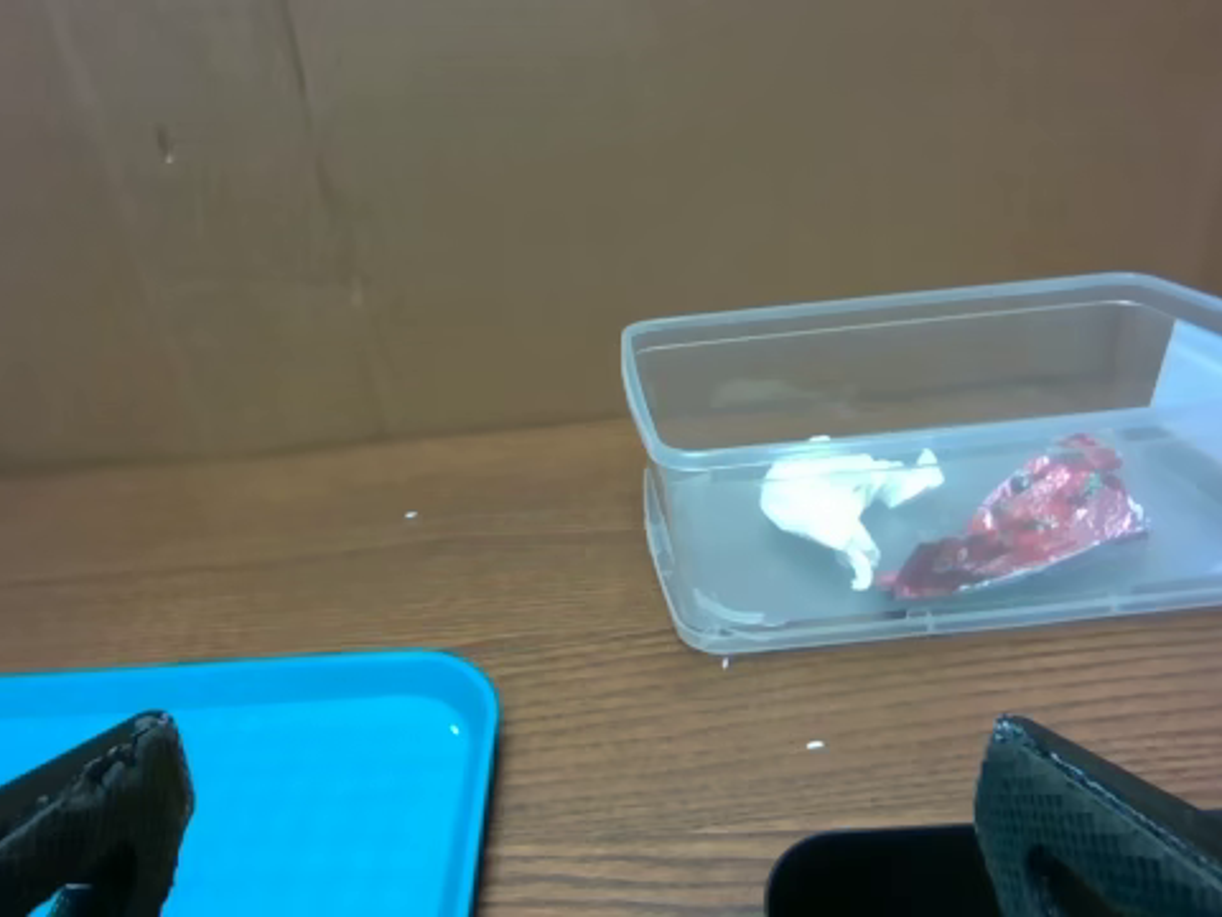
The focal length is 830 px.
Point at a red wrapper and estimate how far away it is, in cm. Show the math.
Pixel: (1057, 510)
Endpoints: (912, 553), (1118, 481)
Size in pixels = sqrt((1118 - 912)^2 + (553 - 481)^2) = 218 px
Real size ≈ 9.1 cm
Distance = focal length * real size / size in pixels = 830 * 9.1 / 218 = 34.6 cm
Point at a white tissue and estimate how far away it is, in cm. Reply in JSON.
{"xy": [821, 492], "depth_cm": 34.0}
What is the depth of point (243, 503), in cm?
57.4
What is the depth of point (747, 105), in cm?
53.4
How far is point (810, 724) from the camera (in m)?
0.34
